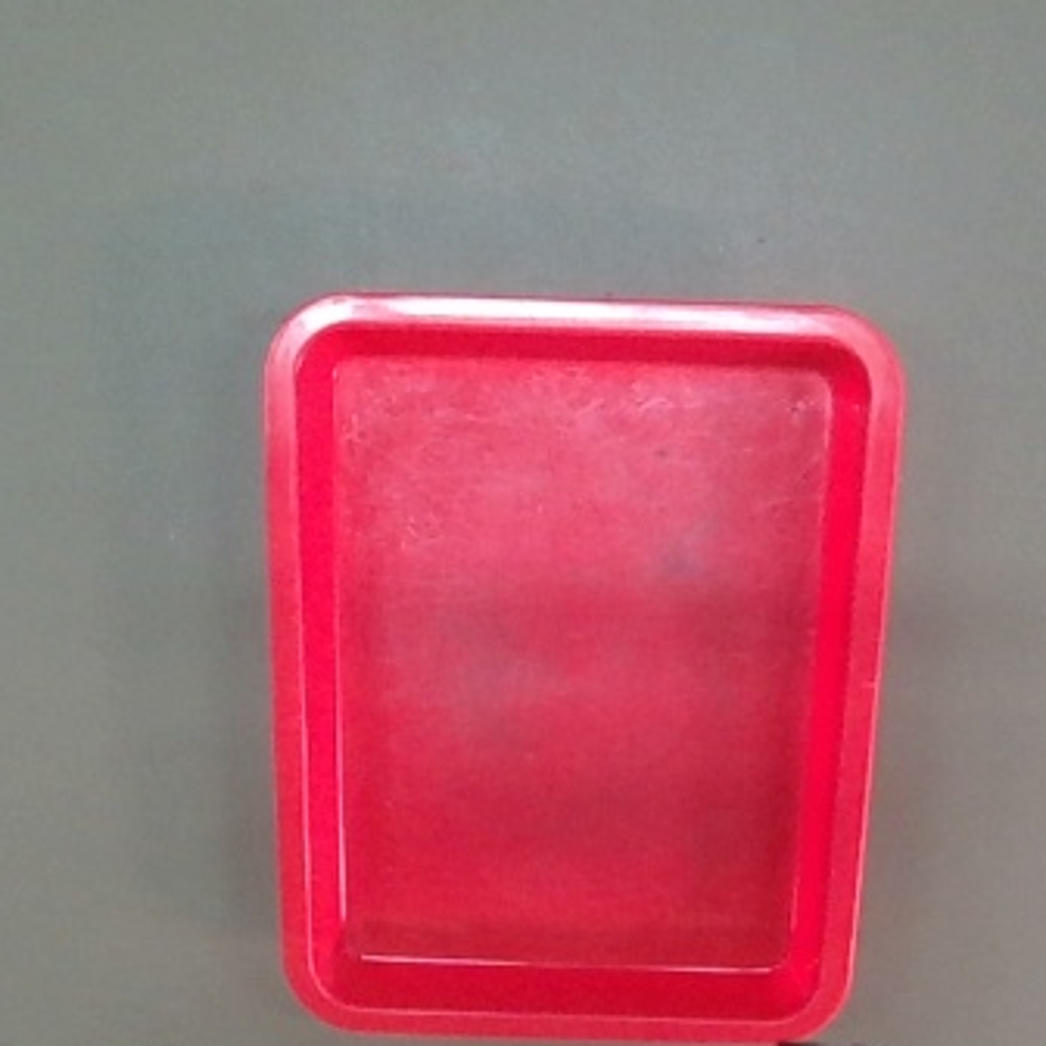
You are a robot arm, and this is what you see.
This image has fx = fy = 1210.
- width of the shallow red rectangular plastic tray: 26.3 cm
